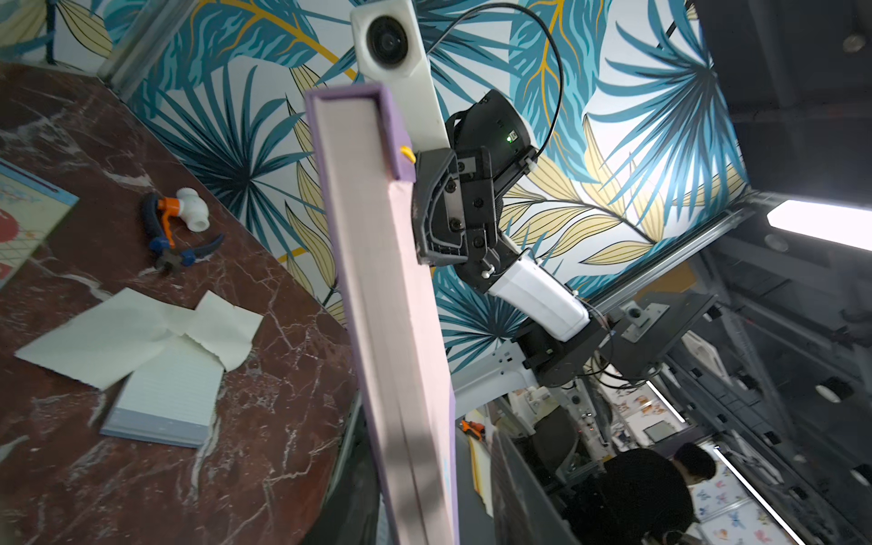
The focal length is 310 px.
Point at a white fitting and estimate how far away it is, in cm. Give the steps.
Position in the image: (192, 205)
Endpoints: (190, 187), (196, 232)
Span in the image = √((196 − 190)² + (232 − 187)²) = 45 px
Real span ≈ 7.8 cm
Distance = focal length × real span ÷ span in the image = 310 × 7.8 ÷ 45 = 53.7 cm
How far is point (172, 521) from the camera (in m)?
0.305
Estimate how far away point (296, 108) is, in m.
0.635
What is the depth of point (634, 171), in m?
0.677
